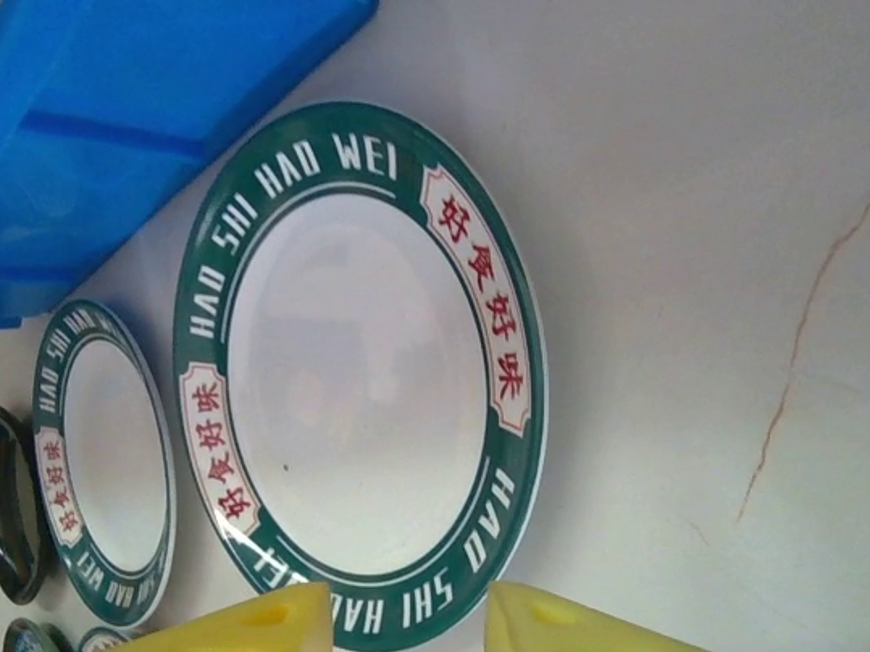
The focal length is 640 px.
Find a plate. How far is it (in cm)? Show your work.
Location: (362, 370)
Edge pixels: (360, 104), (360, 649)
Span in pixels = 649 − 104 = 545 px
True span ≈ 17.3 cm
Depth = focal length × true span / span in pixels = 640 × 17.3 / 545 = 20.3 cm
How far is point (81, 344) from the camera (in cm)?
36.2
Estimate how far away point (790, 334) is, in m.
0.132
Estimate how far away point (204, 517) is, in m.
0.302
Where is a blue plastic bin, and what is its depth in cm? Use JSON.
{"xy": [97, 104], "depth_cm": 20.3}
